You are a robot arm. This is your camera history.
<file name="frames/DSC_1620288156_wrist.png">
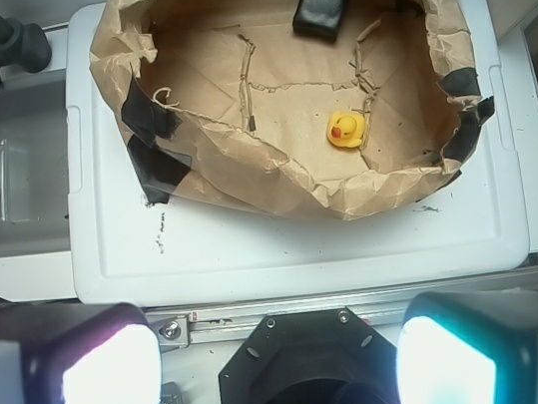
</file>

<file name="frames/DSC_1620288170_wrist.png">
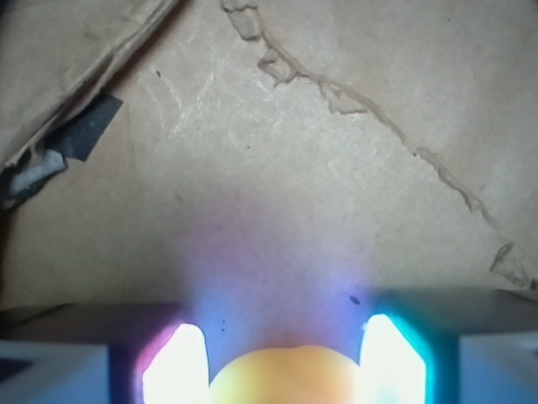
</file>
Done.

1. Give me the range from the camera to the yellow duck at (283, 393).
~5.9 cm.
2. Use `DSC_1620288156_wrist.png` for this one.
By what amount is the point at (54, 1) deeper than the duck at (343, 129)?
~4.3 cm.
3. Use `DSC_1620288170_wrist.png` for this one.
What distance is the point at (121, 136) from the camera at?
~6.2 cm.
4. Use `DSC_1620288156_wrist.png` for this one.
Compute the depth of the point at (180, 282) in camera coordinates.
~28.9 cm.
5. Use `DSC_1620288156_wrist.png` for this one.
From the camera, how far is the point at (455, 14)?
~20.0 cm.
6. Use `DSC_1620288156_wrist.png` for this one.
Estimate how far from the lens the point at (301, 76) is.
~30.9 cm.
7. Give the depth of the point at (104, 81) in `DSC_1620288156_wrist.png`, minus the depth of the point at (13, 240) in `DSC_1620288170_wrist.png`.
14.6 cm.
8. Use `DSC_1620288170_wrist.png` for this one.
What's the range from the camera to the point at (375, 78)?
~6.4 cm.
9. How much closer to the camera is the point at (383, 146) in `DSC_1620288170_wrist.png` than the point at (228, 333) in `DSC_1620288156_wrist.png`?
21.9 cm.
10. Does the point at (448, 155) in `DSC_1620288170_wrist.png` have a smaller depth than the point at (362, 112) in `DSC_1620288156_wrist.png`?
Yes.
